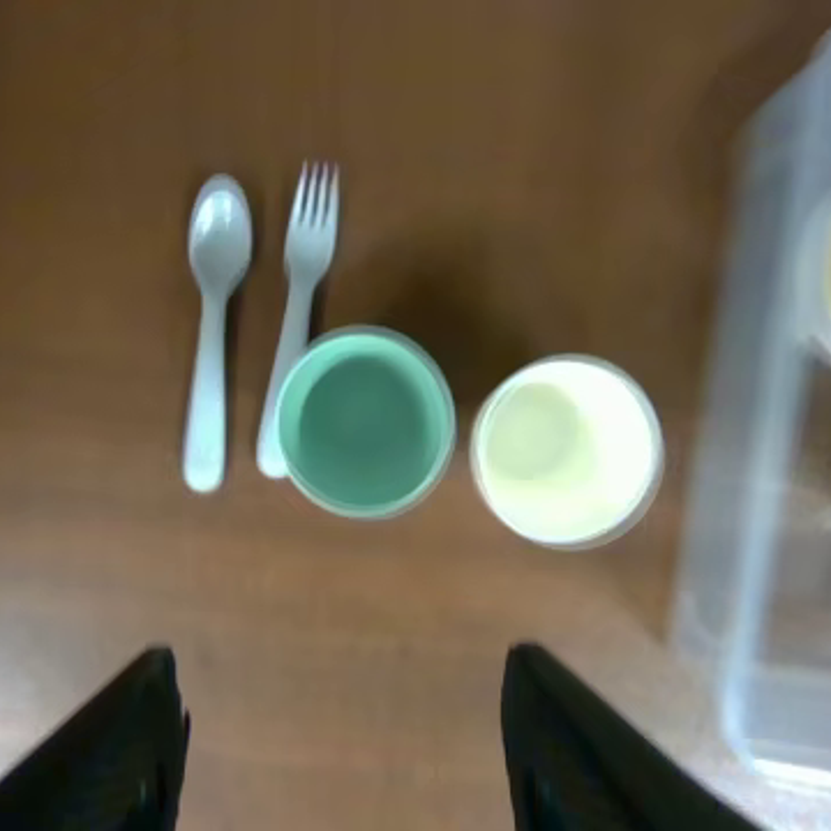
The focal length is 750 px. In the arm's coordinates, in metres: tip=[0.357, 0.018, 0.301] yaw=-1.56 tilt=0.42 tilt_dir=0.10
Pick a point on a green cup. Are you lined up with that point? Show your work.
Green cup: pixel (365, 412)
Going straight down, the gripper lands at: (369, 473)
Gap right in the image: about -0.002 m
Gap up in the image: about 0.027 m
Image right, in the arm's axes = (cos(yaw), sin(yaw)) = (cos(-1.56), sin(-1.56)) = (0.011, -1.000)
Image up, in the arm's axes = (-sin(yaw), cos(yaw)) = (1.000, 0.011)
Move = gap right * image right + gap up * image up = -0.002 * (0.011, -1.000) + 0.027 * (1.000, 0.011) = (0.027, 0.002) m
Goal = tip + move = (0.357, 0.018) + (0.027, 0.002) = (0.384, 0.020) m
Length of the move = sqrt(0.027^2 + 0.002^2) = 0.027 m
Lined up (within 0.02 m)? 0.027 >= 0.02, so no
